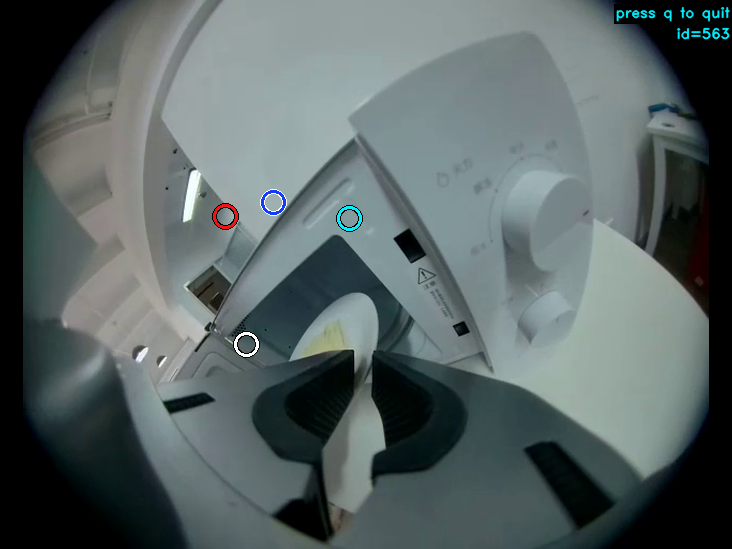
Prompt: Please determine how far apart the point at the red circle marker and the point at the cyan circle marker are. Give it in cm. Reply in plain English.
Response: The distance is about 414.4 cm.

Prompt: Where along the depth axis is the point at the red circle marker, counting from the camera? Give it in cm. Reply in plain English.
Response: 271.3 cm.

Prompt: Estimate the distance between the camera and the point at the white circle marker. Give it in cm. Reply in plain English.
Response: Close to 24.4 cm.

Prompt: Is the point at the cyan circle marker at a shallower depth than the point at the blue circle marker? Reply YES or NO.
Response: YES

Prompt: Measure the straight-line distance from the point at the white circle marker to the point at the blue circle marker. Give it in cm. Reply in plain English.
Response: About 46.8 cm, straight-line.

